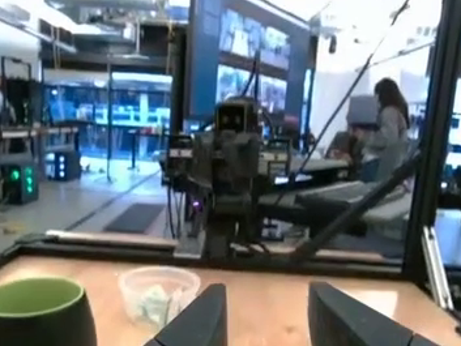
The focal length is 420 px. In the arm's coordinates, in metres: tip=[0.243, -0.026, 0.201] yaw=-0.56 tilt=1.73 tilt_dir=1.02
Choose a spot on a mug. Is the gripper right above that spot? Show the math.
Mug: at (31, 333)
Spot straight below the gripper: below the picture
Error right in the picture ≈ -0.152 m
Error up in the picture ≈ 0.197 m
Picture right, in the arm's axes = (cos(yaw), sin(yaw)) = (cos(-0.56), sin(-0.56)) = (0.847, -0.531)
Picture up, in the arm's axes = (-sin(yaw), cos(yaw)) = (0.531, 0.847)
Move = error right · picture right + error up · picture up = -0.152 · (0.847, -0.531) + 0.197 · (0.531, 0.847) = (-0.024, 0.248) m
Goal = tip + move = (0.243, -0.026) + (-0.024, 0.248) = (0.219, 0.222) m
Distance to move = √((-0.024)² + 0.248²) = 0.249 m
Lined up (within 0.02 m)? 0.249 ≥ 0.02, so no
